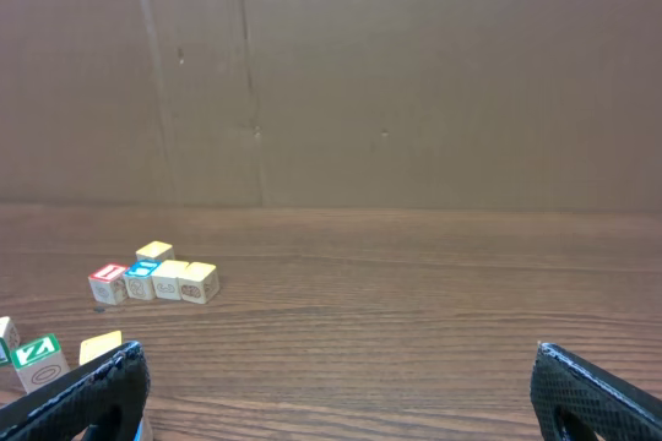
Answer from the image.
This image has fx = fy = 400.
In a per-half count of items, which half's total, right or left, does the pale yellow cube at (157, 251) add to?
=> left
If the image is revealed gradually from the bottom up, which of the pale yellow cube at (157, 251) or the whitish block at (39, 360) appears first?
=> the whitish block
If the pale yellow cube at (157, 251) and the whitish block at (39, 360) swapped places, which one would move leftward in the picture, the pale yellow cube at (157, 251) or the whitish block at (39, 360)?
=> the pale yellow cube
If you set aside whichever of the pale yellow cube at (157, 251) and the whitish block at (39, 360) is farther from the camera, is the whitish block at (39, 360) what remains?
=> yes
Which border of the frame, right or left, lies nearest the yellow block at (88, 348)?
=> left
